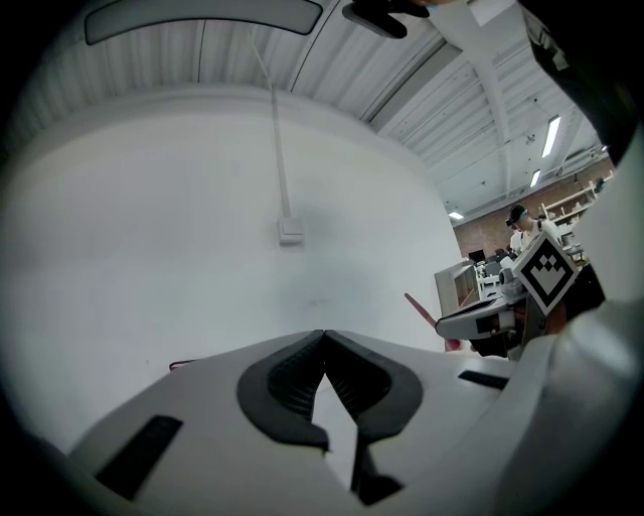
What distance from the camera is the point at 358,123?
1080 millimetres

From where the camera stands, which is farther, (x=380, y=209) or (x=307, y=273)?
(x=380, y=209)

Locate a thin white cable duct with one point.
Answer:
[278,151]

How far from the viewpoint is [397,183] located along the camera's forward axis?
1040mm

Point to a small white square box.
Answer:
(291, 232)

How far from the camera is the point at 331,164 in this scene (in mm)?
735

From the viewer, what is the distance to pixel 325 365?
0.099 m

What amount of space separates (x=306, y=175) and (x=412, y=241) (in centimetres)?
76.0

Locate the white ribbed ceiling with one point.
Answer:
[473, 112]

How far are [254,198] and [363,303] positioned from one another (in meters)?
0.594

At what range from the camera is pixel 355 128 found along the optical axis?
3.331ft

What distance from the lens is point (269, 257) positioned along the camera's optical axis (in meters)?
0.478

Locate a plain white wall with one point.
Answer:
(152, 253)

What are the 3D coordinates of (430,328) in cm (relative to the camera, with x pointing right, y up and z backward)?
(68.1, -45.7, -80.9)

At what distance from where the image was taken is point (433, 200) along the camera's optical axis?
138.3cm

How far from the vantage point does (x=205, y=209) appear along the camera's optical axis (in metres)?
0.411

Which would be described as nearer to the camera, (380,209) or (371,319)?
(371,319)

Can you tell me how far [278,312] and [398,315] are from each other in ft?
1.924

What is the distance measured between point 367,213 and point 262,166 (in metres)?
0.547

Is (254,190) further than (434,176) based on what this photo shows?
No

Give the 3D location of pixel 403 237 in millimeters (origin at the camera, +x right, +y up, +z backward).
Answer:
(483, 121, -867)
